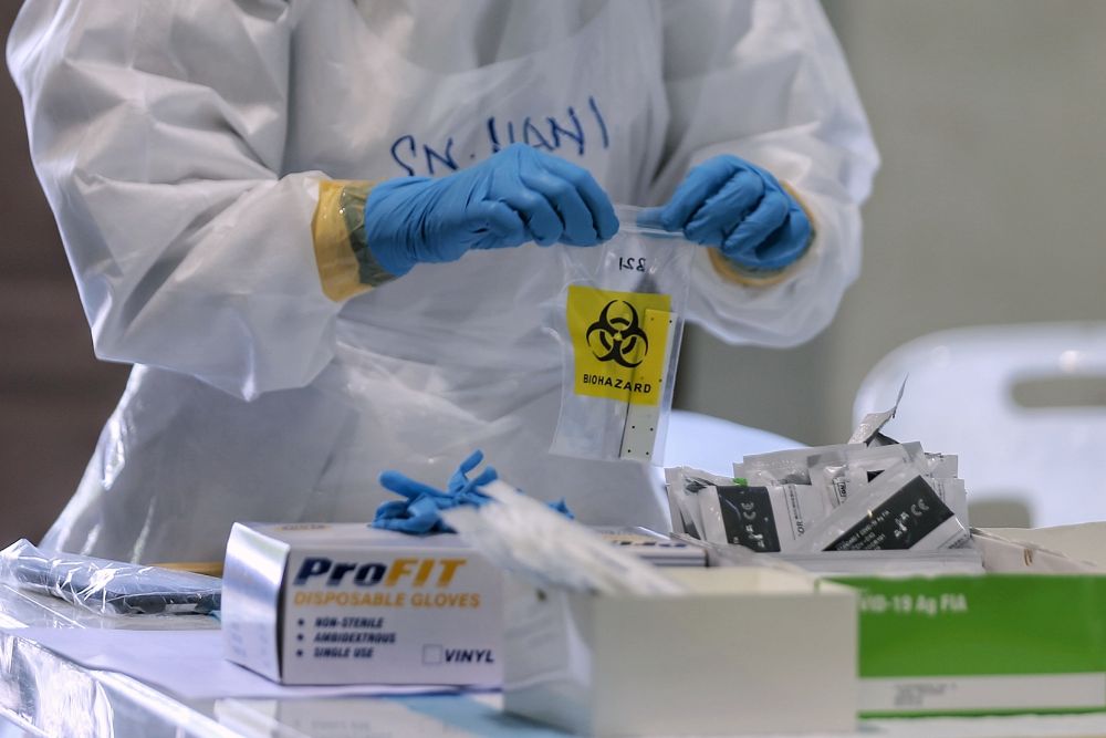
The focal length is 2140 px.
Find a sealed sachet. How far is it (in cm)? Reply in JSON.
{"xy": [621, 341], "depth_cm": 142.0}
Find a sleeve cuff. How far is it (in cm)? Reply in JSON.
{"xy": [344, 240], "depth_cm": 148.5}
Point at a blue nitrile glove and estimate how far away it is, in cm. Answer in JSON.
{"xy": [487, 210], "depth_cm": 144.8}
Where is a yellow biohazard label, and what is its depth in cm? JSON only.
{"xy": [618, 343], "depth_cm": 142.0}
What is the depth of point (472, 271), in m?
1.634
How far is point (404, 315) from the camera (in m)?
1.634
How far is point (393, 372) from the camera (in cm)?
163.4
